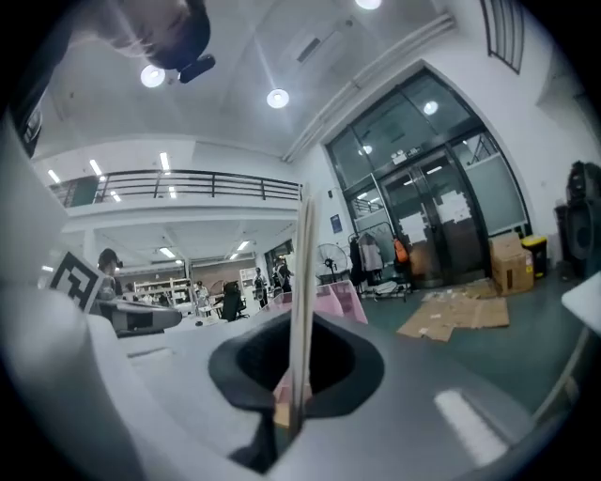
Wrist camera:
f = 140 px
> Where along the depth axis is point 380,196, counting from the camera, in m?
The camera is 2.842 m from point 380,196.
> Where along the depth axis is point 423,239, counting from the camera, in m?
The camera is 2.256 m from point 423,239.
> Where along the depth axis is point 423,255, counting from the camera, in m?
The camera is 2.250 m from point 423,255.
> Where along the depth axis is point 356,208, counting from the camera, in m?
The camera is 3.483 m from point 356,208.
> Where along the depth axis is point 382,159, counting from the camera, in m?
The camera is 2.815 m from point 382,159.
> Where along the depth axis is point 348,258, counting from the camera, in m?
The camera is 3.352 m from point 348,258.
